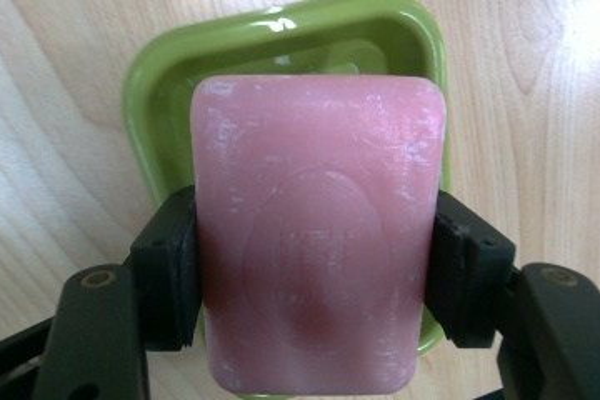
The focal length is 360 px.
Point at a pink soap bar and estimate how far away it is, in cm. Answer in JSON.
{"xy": [317, 145], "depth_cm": 7.2}
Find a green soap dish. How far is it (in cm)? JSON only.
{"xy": [199, 47], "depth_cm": 8.9}
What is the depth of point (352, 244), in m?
0.078
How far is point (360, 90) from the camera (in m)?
0.071
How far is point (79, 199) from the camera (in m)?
0.135
